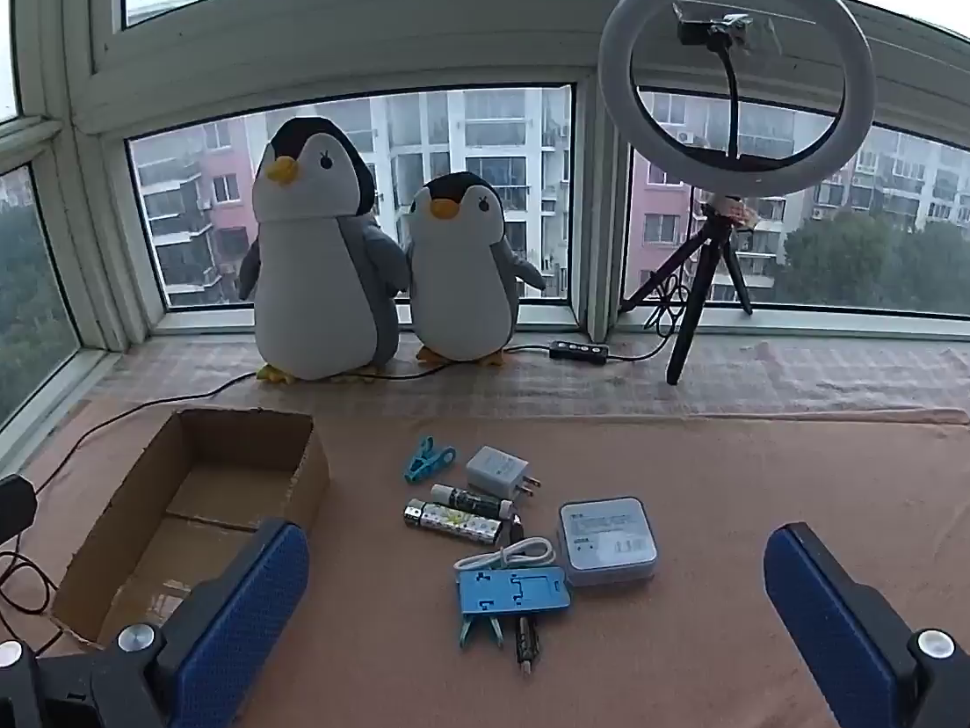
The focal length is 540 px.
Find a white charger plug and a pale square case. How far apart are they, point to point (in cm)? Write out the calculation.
White charger plug: pixel (499, 471), depth ≈ 46.0 cm
Pale square case: pixel (609, 540), depth ≈ 39.3 cm
Gap in the image plane ≈ 9.5 cm
Depth gap = 46.0 - 39.3 = 6.7 cm
Total distance = sqrt(gap in the image plane^2 + depth gap^2) = sqrt(9.5^2 + 6.7^2) = 11.6 cm
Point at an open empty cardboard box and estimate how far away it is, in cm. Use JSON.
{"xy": [119, 531], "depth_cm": 35.0}
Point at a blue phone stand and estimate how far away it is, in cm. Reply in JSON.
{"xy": [510, 593], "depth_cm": 36.3}
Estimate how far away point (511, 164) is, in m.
0.624
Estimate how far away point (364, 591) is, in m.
0.376
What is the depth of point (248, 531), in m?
0.413
